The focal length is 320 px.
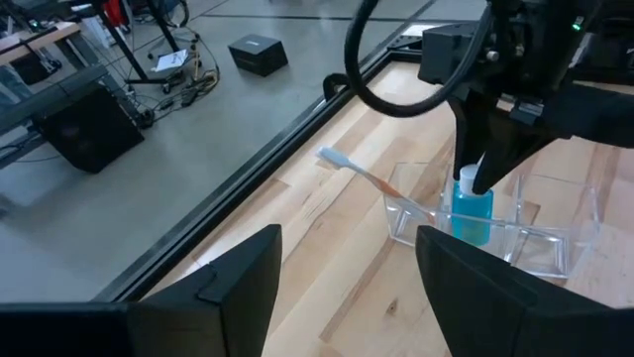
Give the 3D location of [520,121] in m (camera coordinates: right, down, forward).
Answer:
(0.137, -0.041, 0.218)

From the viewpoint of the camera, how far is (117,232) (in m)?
1.875

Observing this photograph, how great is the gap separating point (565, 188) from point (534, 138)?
0.186 metres

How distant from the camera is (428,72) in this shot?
0.785ft

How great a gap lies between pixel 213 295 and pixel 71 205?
269.3 cm

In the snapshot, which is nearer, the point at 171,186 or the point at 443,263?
the point at 443,263

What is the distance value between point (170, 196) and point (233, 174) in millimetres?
412

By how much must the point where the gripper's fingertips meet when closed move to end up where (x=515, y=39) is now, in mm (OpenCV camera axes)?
(115, -110, 93)

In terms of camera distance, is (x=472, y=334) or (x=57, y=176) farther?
(x=57, y=176)

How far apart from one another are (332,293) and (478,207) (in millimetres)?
180

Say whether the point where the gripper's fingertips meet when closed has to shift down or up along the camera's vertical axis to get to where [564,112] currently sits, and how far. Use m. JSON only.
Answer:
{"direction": "up", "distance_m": 0.061}

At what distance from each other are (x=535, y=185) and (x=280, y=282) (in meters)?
0.336

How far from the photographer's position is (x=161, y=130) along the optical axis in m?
2.628

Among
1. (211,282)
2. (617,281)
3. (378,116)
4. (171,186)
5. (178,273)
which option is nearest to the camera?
(211,282)

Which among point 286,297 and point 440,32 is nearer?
point 440,32

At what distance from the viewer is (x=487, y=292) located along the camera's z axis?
6.8cm

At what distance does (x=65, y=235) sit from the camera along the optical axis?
196.2 cm

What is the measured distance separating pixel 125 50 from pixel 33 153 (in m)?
1.235

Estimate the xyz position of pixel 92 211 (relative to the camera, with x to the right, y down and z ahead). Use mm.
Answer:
(-1480, 197, 2070)

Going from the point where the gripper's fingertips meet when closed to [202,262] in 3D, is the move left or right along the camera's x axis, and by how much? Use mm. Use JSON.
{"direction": "left", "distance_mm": 170}

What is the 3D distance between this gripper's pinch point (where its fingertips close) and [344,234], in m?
0.309

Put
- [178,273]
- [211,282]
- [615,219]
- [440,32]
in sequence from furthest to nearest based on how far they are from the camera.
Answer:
[178,273] > [615,219] > [440,32] > [211,282]

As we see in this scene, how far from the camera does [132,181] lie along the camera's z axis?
2204 mm

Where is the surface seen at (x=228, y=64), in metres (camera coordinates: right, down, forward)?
(-0.929, -1.182, 3.249)

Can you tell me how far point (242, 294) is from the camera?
70mm

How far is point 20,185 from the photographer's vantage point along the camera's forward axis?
250.9 cm

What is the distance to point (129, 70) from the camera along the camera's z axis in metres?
3.299
